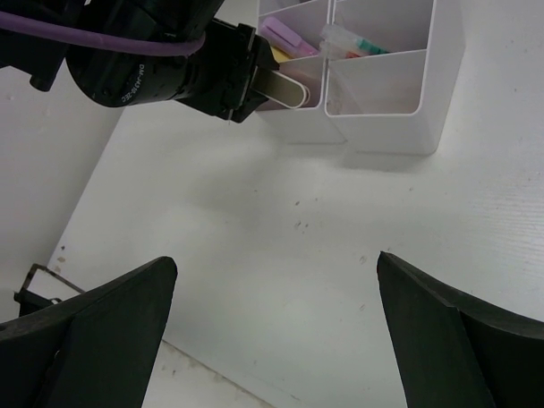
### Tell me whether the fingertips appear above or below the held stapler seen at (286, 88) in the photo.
The fingertips appear below the held stapler seen at (286, 88) in the photo.

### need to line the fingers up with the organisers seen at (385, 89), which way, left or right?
Right, as far as I can tell.

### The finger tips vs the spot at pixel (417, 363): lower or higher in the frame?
In the frame, the finger tips appear higher than the spot at pixel (417, 363).

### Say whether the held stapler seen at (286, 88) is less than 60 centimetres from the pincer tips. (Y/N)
Y.

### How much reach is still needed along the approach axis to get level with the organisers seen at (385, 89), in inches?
About 9.3 inches along the axis.

